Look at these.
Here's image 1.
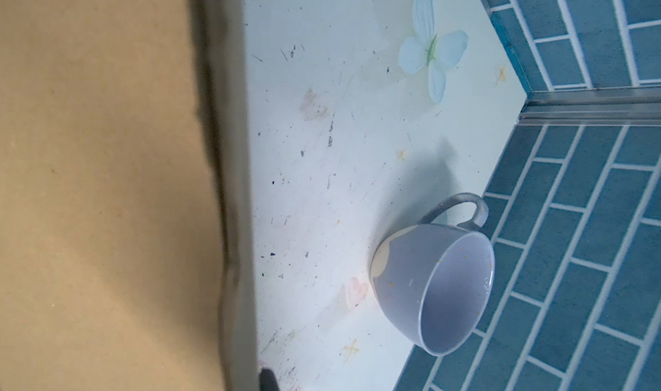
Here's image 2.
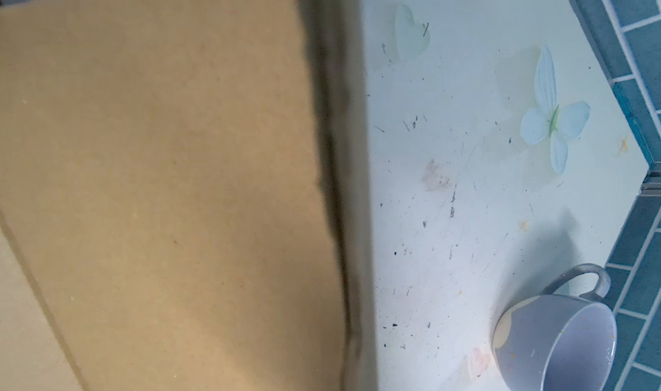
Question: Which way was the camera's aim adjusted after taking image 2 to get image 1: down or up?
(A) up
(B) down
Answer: B

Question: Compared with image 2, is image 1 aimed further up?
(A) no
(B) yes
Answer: A

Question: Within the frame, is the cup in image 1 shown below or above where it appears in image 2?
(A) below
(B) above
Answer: B

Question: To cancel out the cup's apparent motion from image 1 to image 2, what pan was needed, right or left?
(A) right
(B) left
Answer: A

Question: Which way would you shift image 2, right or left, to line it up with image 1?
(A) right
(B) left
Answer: B

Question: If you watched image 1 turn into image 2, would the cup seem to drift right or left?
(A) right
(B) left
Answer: A

